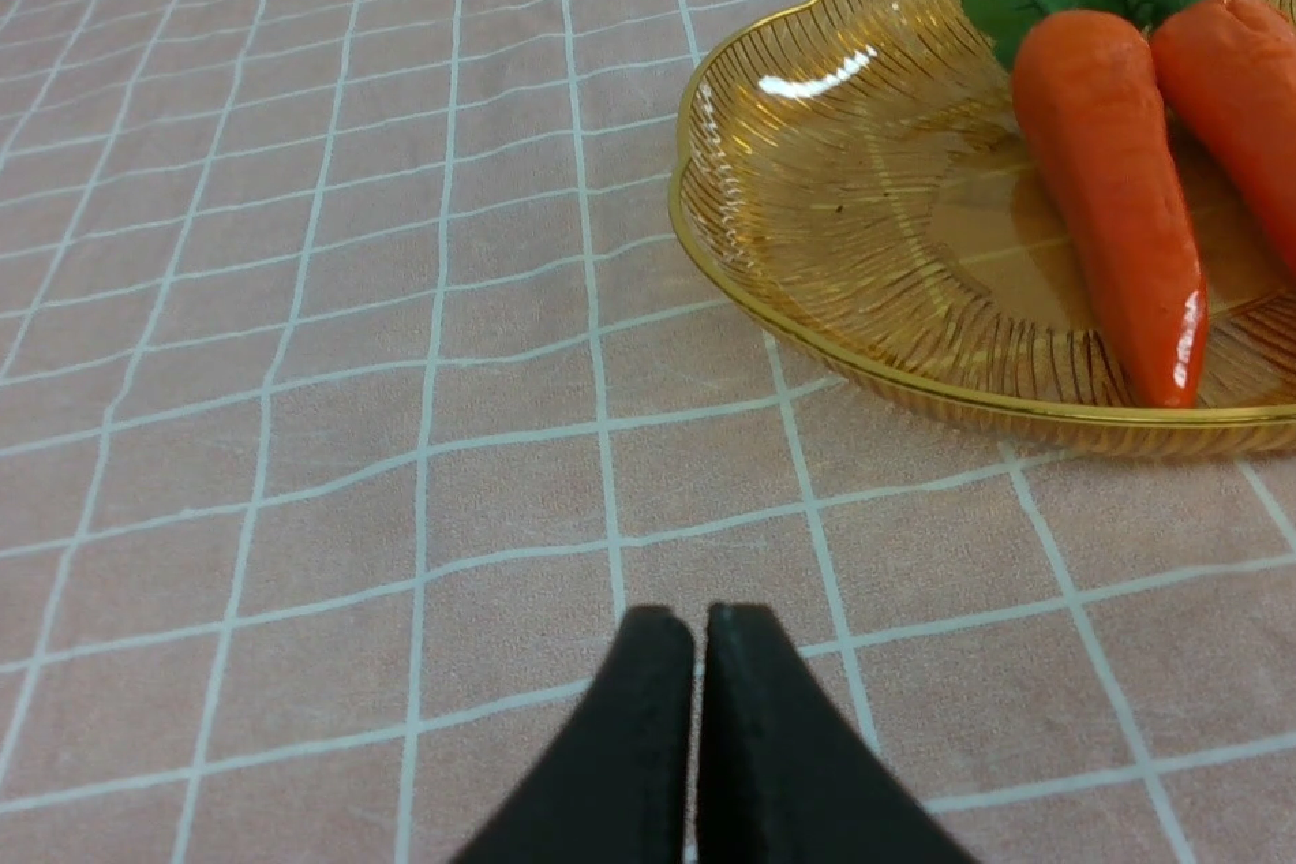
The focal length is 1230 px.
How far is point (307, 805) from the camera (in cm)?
25.6
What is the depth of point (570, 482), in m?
0.309
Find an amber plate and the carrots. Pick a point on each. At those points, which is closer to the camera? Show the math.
Amber plate: pixel (827, 195), depth: about 37.6 cm
Carrots: pixel (1104, 190), depth: about 31.3 cm
Depths: 31.3 < 37.6
Closer: carrots
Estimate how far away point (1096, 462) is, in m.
0.284
